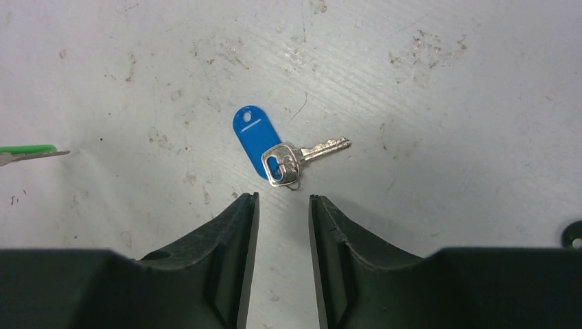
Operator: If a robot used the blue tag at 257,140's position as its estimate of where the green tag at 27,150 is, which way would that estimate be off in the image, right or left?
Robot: right
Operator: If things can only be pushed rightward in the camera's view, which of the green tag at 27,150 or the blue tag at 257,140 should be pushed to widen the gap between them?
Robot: the blue tag
